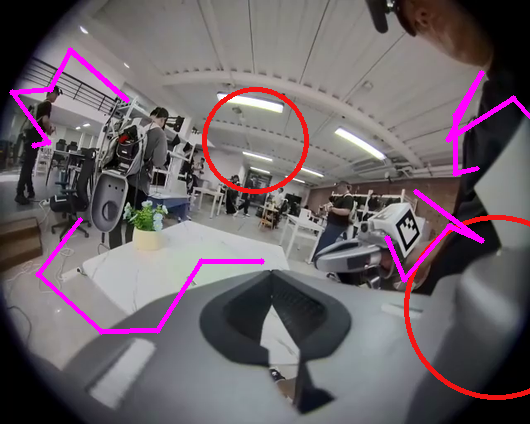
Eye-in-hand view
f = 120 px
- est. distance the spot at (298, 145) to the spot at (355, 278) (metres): 3.96
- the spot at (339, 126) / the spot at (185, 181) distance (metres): 3.59
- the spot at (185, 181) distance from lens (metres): 2.80
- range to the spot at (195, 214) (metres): 3.31
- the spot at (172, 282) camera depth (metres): 0.29
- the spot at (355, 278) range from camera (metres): 0.19
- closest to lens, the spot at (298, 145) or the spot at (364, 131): spot at (364, 131)
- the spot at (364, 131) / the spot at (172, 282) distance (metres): 3.27
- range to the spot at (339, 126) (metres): 1.73
